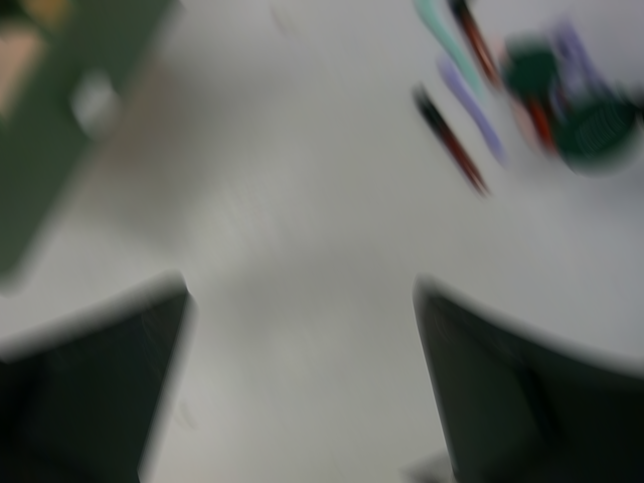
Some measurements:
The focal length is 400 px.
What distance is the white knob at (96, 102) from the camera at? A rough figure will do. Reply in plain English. The distance between the lens and the white knob at (96, 102) is 15 cm.
